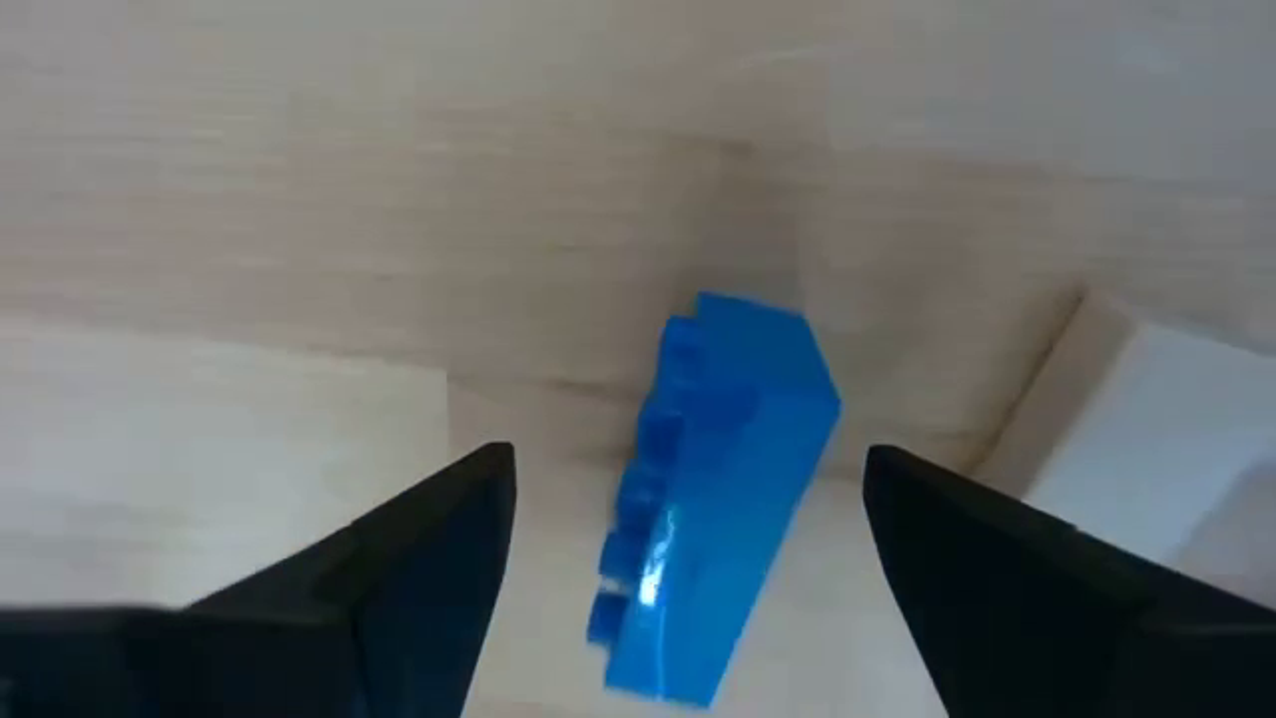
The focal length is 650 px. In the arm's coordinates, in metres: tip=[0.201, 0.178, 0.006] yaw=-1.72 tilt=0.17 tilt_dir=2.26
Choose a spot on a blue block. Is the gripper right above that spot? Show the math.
Blue block: at (718, 501)
Going straight down, the gripper lands at: (697, 463)
Error right in the picture ≈ 0.004 m
Error up in the picture ≈ 0.008 m, ignoring height (the point only appears below the landing spot because of the viewpoint)
Picture right, in the arm's axes = (cos(yaw), sin(yaw)) = (cos(-1.72), sin(-1.72)) = (-0.149, -0.989)
Picture up, in the arm's axes = (-sin(yaw), cos(yaw)) = (0.989, -0.149)
Move = error right × picture right + error up × picture up = 0.004 × (-0.149, -0.989) + 0.008 × (0.989, -0.149) = (0.007, -0.005) m
New position = tip + move = (0.201, 0.178) + (0.007, -0.005) = (0.208, 0.173) m
Length of the move = √(0.007² + (-0.005)²) = 0.009 m
Lined up (within 0.02 m)? 0.009 < 0.02, so yes
